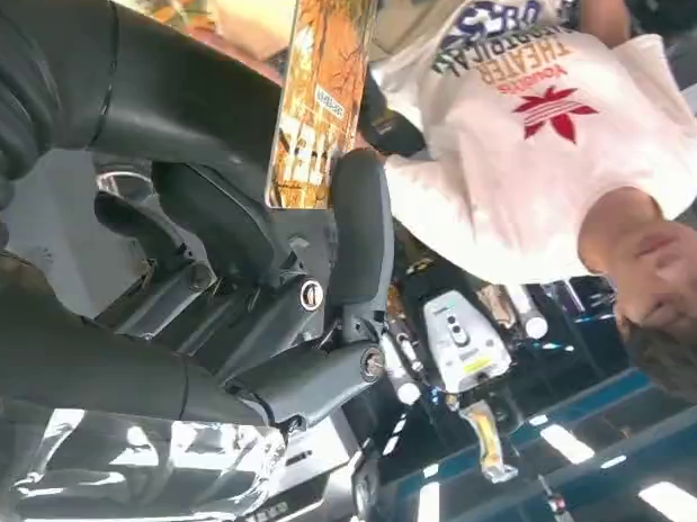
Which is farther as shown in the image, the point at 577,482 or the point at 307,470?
the point at 307,470

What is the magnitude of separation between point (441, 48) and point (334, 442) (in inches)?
175.83

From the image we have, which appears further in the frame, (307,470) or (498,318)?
(307,470)

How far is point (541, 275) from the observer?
0.805 metres

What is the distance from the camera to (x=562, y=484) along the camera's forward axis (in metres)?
3.226

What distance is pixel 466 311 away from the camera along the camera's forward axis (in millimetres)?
1814

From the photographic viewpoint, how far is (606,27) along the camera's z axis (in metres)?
0.855

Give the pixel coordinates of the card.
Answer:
(320, 95)

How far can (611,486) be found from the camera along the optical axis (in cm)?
310.6

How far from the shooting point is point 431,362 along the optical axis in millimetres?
1852

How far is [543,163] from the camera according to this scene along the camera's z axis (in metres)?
0.772

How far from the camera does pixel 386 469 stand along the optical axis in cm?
482.3

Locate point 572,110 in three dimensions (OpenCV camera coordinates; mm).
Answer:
(361, -243, 784)

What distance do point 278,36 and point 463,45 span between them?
0.452 metres

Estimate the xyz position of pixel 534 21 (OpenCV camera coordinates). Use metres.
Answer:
(0.335, -0.433, 0.877)

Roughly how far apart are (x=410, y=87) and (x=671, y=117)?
440mm

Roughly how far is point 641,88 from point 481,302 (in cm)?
119.1
